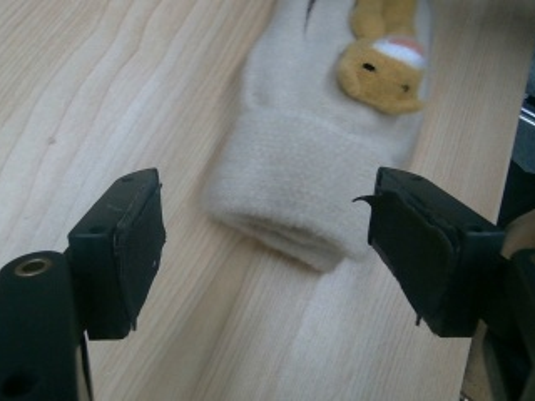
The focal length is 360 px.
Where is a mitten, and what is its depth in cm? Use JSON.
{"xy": [310, 146], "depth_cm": 15.7}
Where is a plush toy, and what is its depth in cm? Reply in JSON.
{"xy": [382, 64], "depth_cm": 15.5}
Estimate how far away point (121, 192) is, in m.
0.090
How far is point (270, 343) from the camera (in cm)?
16.5
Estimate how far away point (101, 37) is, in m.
0.208
